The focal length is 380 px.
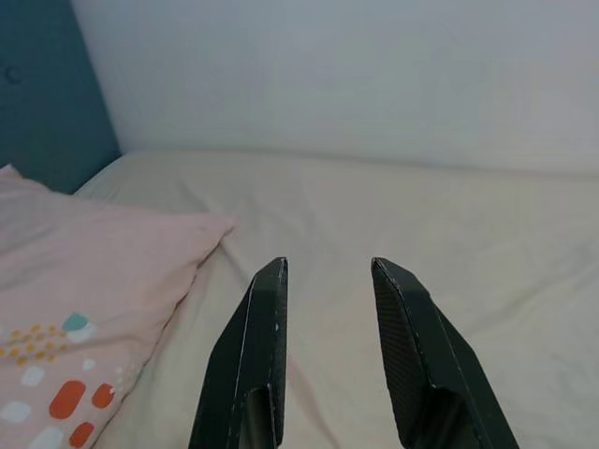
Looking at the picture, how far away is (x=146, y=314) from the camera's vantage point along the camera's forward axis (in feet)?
1.67

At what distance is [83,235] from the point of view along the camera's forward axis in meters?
0.54

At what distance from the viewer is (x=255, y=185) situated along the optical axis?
2.755 ft

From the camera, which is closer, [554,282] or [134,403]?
[134,403]

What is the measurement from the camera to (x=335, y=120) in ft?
2.93

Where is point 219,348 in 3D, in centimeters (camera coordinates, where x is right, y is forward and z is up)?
(-1.6, 7.5, -2.5)

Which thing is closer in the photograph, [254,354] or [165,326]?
[254,354]

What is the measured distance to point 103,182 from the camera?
2.882 ft

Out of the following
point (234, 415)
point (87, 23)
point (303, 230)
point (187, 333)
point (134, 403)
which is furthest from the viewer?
point (87, 23)

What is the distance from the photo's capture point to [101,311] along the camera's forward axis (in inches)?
18.51

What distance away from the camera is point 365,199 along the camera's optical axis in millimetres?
795

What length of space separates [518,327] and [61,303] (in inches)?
23.82

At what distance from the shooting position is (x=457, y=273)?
63.1cm

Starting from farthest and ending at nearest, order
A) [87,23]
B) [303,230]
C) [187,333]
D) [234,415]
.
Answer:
1. [87,23]
2. [303,230]
3. [187,333]
4. [234,415]

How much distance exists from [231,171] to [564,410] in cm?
72.6

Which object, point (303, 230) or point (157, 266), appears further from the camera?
point (303, 230)

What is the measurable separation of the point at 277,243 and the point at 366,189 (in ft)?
0.83

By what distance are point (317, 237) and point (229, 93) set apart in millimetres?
426

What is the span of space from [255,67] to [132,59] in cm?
29.3

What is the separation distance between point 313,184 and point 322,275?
272 millimetres

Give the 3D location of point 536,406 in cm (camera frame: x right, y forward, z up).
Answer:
(28.3, 45.4, -22.0)

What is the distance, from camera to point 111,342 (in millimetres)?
456

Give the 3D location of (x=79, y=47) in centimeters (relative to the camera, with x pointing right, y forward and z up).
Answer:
(-48.5, 84.1, 38.4)
